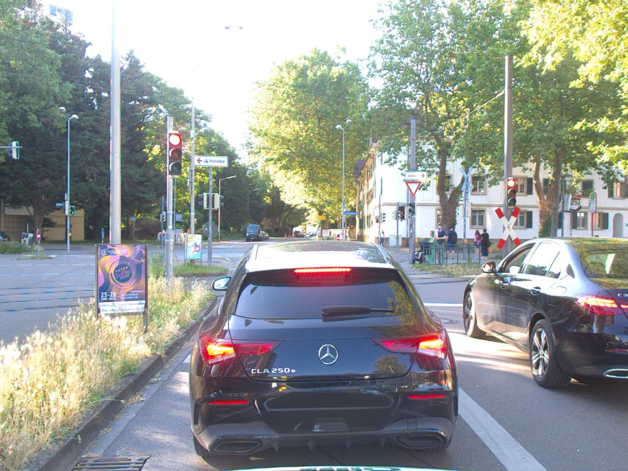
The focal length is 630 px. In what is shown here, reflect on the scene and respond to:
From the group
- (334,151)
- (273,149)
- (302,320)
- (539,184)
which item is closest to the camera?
(302,320)

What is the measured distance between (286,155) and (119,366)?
186 ft

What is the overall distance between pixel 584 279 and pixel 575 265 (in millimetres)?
306

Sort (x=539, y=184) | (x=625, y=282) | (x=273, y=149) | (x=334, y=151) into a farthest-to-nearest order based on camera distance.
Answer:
(x=273, y=149)
(x=334, y=151)
(x=539, y=184)
(x=625, y=282)

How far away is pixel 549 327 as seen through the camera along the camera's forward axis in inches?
246

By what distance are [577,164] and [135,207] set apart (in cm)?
4090

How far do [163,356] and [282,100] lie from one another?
5769 centimetres

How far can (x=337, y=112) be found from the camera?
202 feet

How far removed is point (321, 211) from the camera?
6747 cm

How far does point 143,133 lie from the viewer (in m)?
60.5

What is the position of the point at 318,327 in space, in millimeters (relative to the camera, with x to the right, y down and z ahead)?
(25, 505, 3645)

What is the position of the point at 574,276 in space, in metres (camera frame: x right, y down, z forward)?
(2.43, 0.36, 5.90)

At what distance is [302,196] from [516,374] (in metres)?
62.9

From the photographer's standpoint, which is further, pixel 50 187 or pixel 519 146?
pixel 50 187

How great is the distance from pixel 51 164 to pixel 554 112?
39600mm

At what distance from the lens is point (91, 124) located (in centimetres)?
5573

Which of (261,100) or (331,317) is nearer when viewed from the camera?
(331,317)

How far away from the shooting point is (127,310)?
8195 millimetres

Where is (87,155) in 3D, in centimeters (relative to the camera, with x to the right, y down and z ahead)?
(-1954, -656, 5475)

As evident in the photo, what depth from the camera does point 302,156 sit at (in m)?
62.0

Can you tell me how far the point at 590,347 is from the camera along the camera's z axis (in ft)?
18.1

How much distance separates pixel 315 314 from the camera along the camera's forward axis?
12.1 ft

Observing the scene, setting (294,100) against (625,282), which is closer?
(625,282)
